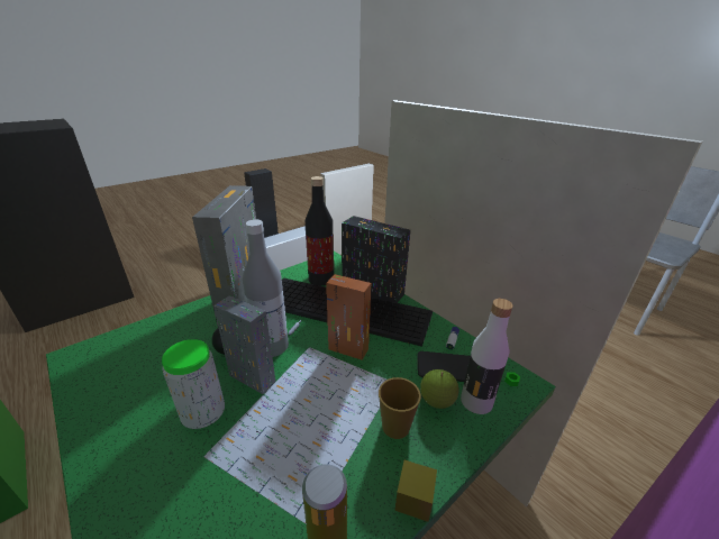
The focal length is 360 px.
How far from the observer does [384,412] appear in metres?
0.597

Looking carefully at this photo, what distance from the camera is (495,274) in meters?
1.048

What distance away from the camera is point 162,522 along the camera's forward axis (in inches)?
20.06

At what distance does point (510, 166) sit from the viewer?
0.912 metres

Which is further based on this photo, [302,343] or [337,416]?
[302,343]

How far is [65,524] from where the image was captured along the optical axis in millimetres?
1183

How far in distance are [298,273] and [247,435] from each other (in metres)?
0.542

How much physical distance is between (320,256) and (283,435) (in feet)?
1.588

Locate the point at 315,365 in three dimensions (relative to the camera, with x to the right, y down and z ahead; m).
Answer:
(-0.094, 0.205, 0.771)

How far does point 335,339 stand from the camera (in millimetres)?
789

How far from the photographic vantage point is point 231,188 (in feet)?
2.834

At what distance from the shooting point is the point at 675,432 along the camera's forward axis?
1.514 meters

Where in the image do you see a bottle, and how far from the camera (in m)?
[488, 361], 0.608 m

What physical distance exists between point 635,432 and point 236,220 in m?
1.776

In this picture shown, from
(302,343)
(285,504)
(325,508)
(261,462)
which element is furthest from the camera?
(302,343)

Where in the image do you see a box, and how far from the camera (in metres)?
[348,316], 0.741 metres

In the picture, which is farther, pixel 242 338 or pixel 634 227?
pixel 634 227

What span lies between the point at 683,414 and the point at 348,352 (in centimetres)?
171.7

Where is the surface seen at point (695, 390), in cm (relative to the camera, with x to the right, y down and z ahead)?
(159.1, 57.1, 171.3)
